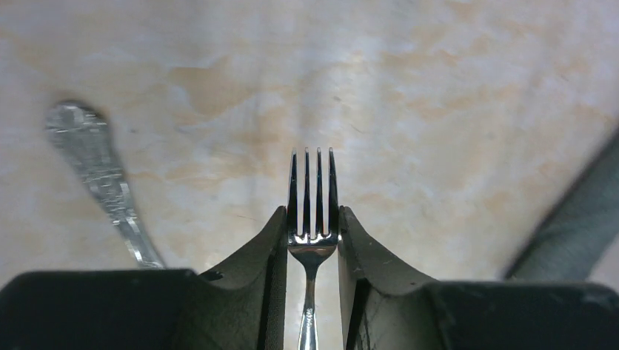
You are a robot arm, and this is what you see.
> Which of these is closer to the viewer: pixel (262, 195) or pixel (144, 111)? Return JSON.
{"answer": "pixel (144, 111)"}
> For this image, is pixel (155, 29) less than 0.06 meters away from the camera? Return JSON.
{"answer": false}
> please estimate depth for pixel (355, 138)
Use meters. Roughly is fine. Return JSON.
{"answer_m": 0.20}
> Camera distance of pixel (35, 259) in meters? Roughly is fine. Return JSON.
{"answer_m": 0.18}
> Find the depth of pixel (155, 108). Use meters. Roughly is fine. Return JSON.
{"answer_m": 0.16}
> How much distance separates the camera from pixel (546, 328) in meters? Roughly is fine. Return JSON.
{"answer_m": 0.03}
